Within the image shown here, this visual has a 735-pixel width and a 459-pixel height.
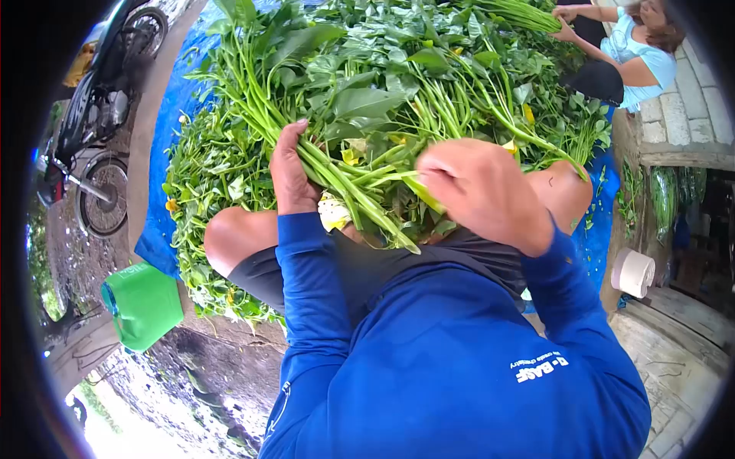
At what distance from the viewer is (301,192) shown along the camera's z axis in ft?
1.03

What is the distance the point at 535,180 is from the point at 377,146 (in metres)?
0.34

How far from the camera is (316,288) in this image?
32.6 cm

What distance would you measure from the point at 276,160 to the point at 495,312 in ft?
1.17

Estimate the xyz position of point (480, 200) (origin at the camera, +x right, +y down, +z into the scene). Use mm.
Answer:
(80, -32, 195)

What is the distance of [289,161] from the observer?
28.8 centimetres

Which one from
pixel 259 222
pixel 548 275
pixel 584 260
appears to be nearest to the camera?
pixel 548 275

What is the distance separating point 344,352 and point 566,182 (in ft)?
1.61

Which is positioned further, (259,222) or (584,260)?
(584,260)

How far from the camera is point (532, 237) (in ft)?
0.65

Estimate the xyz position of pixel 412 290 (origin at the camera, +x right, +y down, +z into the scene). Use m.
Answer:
(0.033, 0.076, 0.325)

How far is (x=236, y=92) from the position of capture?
0.28m

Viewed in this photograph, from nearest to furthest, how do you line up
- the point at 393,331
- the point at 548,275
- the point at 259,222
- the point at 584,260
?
the point at 548,275 < the point at 393,331 < the point at 259,222 < the point at 584,260

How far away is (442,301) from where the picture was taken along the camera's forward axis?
29.5 cm

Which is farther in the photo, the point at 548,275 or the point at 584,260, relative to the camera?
the point at 584,260

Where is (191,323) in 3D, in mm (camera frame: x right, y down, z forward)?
(-934, 412, 758)

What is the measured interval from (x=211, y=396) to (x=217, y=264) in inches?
71.03

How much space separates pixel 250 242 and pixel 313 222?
0.10 m

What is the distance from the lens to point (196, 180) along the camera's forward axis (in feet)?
1.62

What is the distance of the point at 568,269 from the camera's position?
20.9cm

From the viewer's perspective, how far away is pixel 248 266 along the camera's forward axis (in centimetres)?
32.4

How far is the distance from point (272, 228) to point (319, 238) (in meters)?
0.07

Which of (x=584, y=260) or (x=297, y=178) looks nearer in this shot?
(x=297, y=178)
